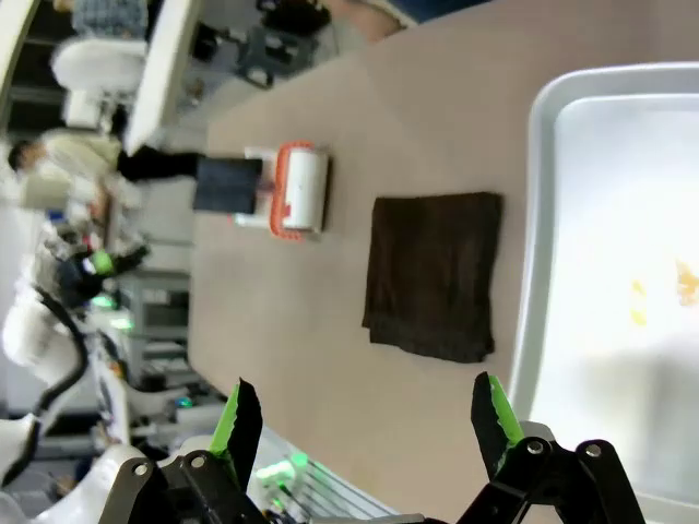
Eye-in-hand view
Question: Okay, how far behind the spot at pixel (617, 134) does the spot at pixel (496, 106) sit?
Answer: approx. 89 millimeters

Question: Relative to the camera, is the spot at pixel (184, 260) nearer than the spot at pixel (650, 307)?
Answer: no

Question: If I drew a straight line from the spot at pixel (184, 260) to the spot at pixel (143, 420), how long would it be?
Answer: approx. 1244 millimeters

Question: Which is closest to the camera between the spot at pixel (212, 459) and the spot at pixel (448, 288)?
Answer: the spot at pixel (212, 459)

